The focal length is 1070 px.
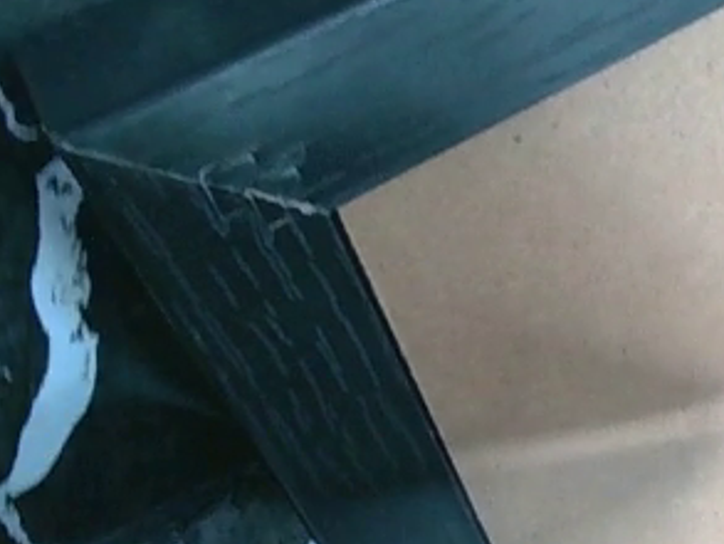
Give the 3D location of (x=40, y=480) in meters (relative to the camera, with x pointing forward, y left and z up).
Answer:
(0.141, 0.039, -0.026)

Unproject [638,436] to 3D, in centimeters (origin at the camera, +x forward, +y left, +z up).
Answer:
(16.7, -4.5, -2.6)

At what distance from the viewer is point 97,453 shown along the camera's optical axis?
14.2 cm

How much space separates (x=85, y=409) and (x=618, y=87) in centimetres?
7.7

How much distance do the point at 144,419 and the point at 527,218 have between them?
55mm

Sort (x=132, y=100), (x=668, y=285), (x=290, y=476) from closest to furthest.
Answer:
(x=132, y=100) < (x=290, y=476) < (x=668, y=285)

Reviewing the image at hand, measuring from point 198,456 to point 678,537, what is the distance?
0.089 m

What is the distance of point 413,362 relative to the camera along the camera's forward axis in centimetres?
14.1

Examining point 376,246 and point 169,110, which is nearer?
point 169,110

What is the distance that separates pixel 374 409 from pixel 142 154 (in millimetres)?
42

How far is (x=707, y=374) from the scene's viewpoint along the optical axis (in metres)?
0.166

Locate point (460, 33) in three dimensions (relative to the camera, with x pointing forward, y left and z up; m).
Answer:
(0.114, -0.011, 0.025)

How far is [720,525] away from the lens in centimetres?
18.7

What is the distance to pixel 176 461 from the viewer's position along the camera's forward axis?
0.483ft

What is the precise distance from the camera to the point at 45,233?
4.96 inches

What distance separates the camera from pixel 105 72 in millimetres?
110

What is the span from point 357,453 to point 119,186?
1.75 inches

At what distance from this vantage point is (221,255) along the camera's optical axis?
114 millimetres

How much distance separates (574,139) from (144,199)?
0.054 meters

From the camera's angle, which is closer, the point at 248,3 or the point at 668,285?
the point at 248,3

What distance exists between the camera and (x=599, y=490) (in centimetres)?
16.9

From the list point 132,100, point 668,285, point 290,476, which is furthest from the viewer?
point 668,285

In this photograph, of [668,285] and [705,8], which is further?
[668,285]
